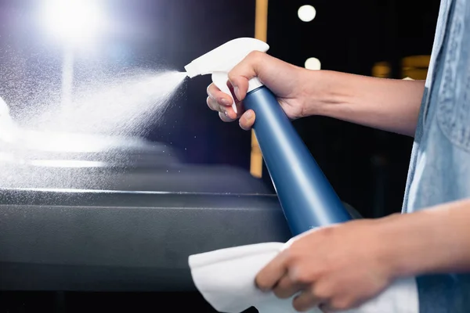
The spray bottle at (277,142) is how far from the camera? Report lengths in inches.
That's 34.2 in.
